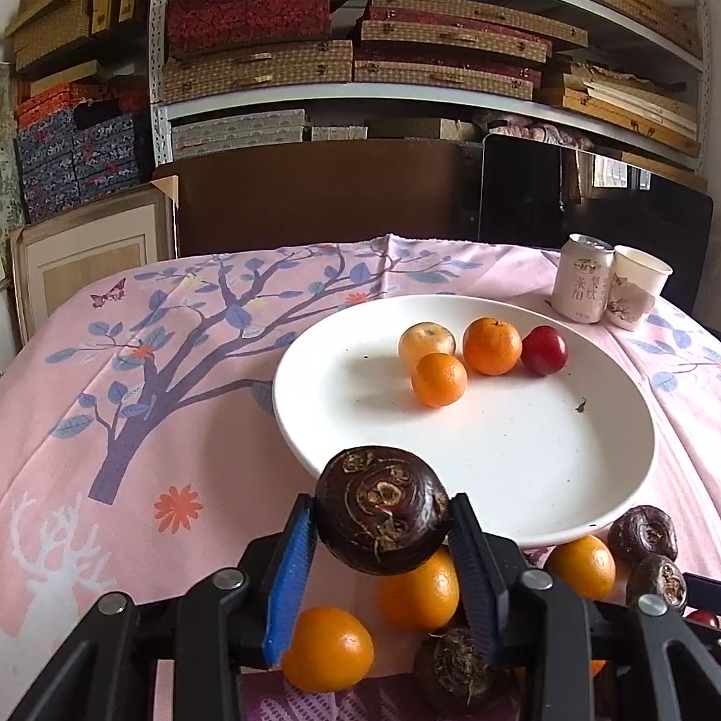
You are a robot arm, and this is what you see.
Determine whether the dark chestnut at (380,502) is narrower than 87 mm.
yes
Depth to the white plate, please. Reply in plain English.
Its depth is about 224 mm.
